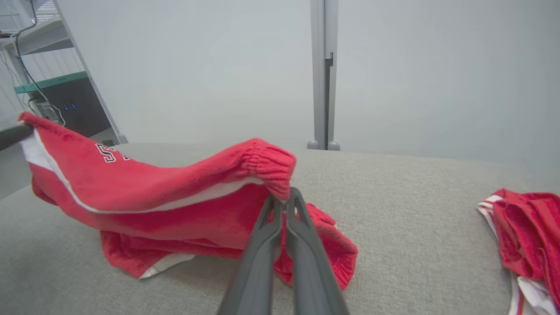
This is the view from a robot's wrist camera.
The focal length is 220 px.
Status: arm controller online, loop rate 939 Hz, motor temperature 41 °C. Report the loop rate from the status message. 939 Hz
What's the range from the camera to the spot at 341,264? 17.1 cm or so.
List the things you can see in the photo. A red garment with white trim and lettering, another red and white piece of fabric, gripper fingers, a pale panel with metal posts, and some dark equipment with a cable.
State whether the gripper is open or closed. Nearly closed, pinching fabric
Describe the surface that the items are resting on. They are on a flat, speckled grey-beige surface in front of a pale panel.
